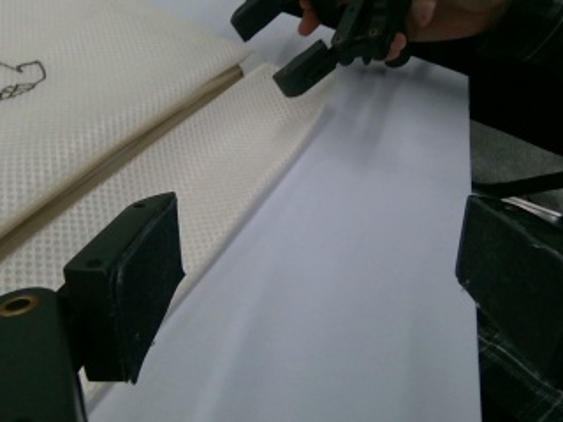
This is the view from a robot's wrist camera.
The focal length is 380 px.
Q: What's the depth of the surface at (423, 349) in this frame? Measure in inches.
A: 8.0 in
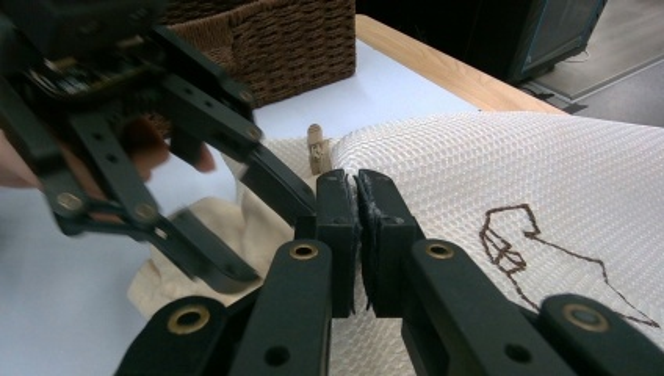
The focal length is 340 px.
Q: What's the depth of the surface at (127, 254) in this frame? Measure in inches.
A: 10.9 in
